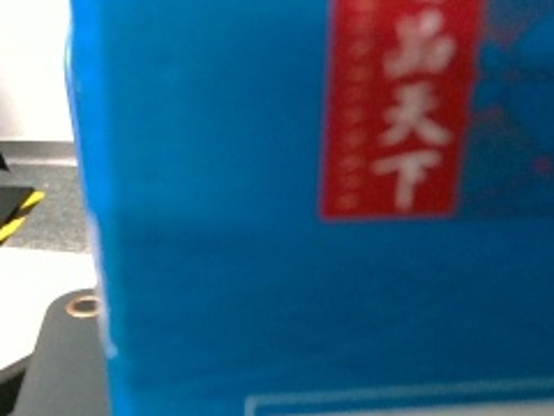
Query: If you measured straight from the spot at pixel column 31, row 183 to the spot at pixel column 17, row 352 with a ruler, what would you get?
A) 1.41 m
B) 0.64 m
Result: A
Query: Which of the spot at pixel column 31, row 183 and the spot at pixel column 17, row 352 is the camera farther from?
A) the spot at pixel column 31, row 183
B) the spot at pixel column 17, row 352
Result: A
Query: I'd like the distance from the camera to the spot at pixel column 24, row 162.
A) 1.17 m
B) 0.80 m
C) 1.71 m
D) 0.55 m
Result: C
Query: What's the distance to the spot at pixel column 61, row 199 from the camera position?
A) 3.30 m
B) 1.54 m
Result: B
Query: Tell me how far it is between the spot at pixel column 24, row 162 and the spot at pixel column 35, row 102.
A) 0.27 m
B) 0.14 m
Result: A
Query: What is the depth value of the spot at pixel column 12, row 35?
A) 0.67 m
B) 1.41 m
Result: B
